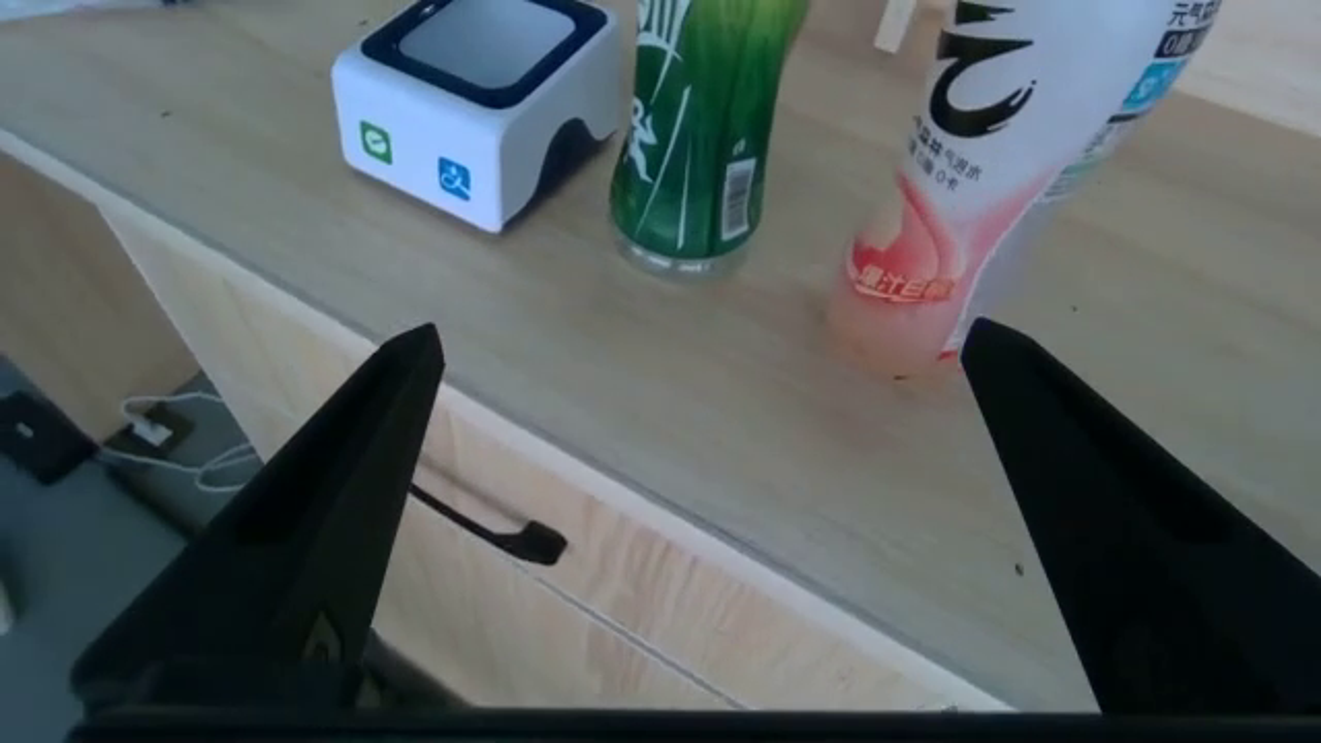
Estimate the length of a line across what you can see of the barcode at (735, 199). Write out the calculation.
Physical size: about 3.5 cm
Endpoints: (731, 239), (741, 159)
Size in the image = sqrt((741 - 731)^2 + (239 - 159)^2) = 81 px
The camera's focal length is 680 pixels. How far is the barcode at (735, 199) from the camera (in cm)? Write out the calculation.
Depth = focal length * physical size / size in the image = 680 * 3.5 / 81 = 29.4 cm
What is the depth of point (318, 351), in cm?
31.9
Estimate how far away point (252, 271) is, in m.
0.30
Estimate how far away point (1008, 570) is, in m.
0.25
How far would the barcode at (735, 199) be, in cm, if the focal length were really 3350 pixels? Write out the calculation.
Depth = focal length * physical size / size in the image = 3350 * 3.5 / 81 = 144.8 cm
